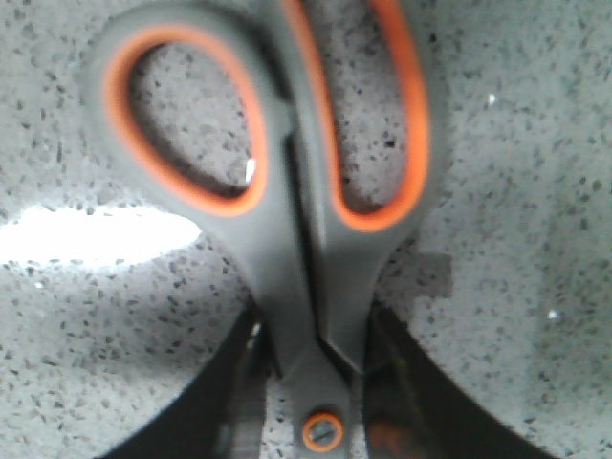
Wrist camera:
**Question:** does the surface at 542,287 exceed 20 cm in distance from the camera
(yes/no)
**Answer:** no

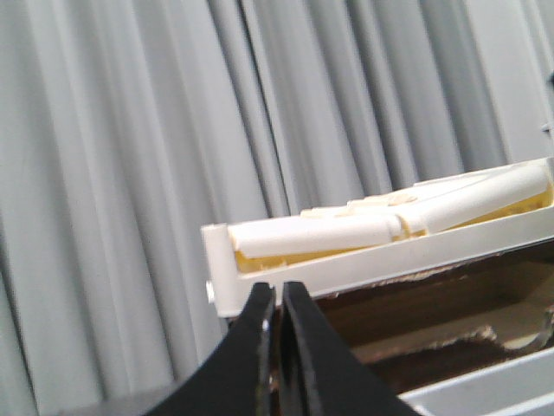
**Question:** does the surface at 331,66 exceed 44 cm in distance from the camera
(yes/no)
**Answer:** yes

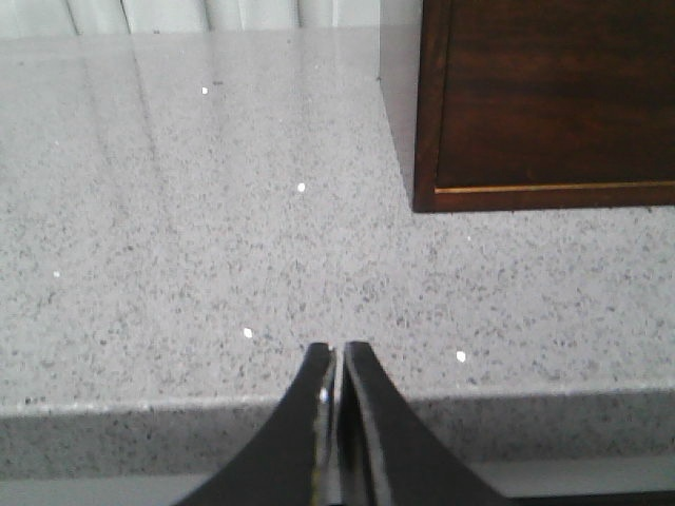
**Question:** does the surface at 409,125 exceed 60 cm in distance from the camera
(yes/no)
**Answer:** no

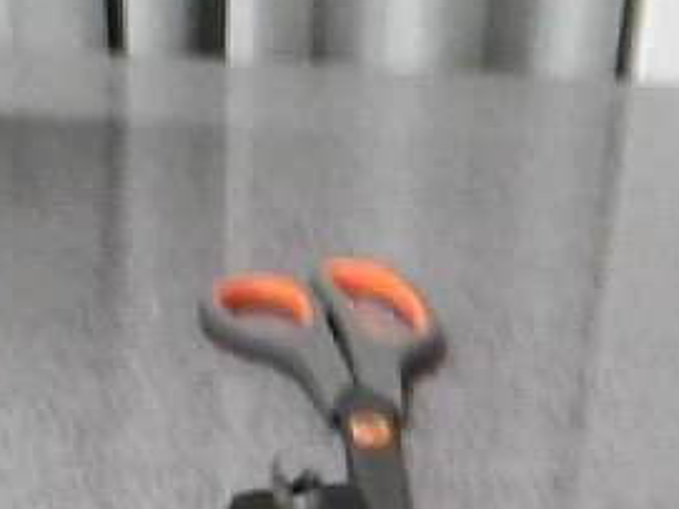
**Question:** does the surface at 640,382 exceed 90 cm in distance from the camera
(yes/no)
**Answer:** no

